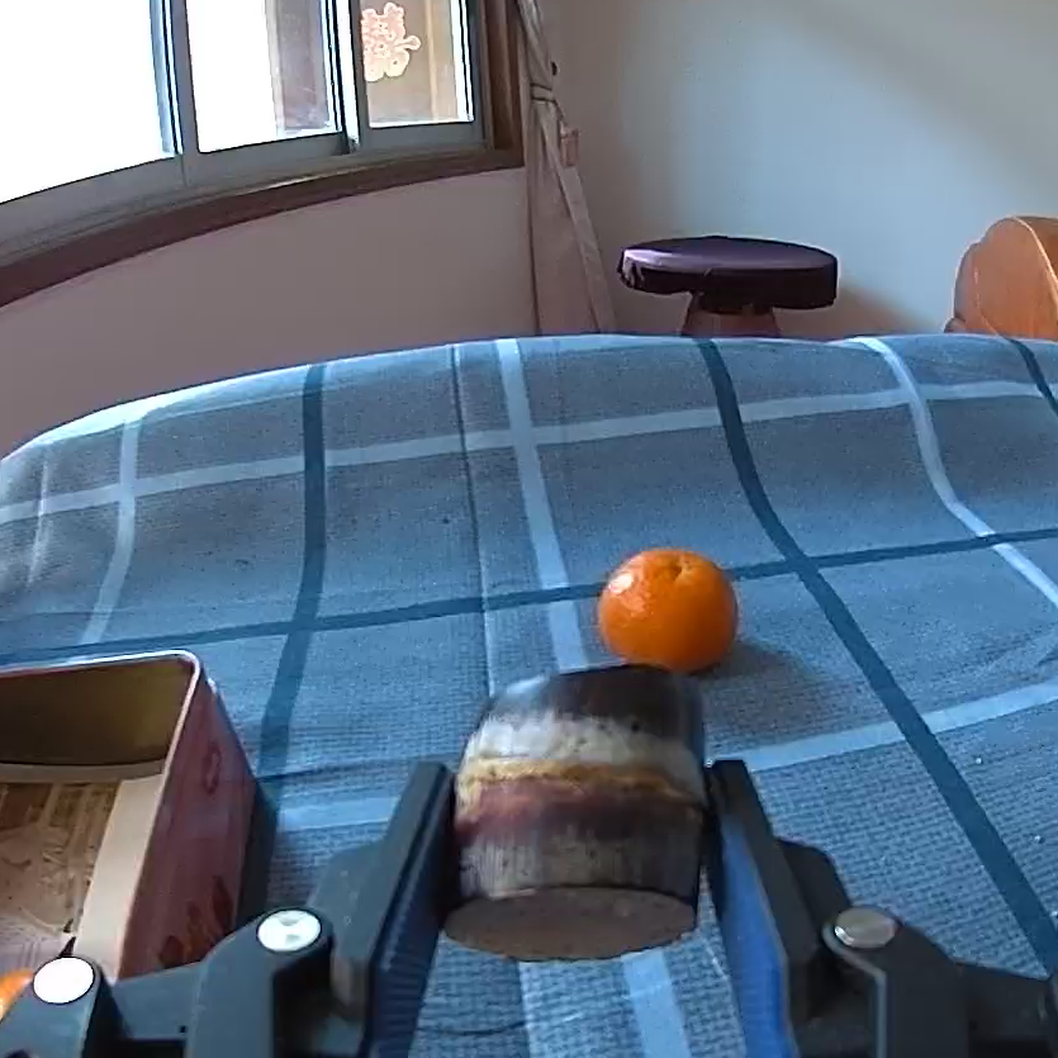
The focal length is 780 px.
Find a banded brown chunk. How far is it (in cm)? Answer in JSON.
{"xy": [579, 798], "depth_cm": 9.7}
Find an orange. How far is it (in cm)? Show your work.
Location: (668, 608)
Edge pixels: (598, 594), (738, 622)
Size in the image = sqrt((738 - 598)^2 + (622 - 594)^2) = 143 px
True size ≈ 4.9 cm
Depth = focal length * true size / size in the image = 780 * 4.9 / 143 = 26.7 cm
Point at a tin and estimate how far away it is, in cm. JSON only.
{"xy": [197, 735], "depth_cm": 18.8}
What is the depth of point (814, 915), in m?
0.08
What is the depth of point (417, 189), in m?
1.70
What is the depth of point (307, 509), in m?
0.35
